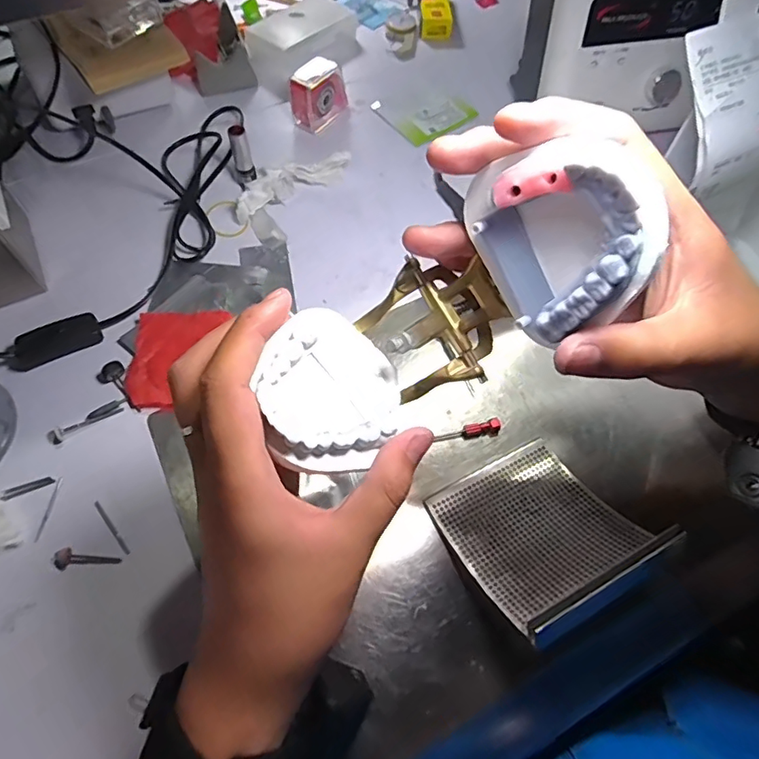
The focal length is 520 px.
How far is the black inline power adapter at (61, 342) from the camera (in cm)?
40.7
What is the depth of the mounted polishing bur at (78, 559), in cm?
32.8
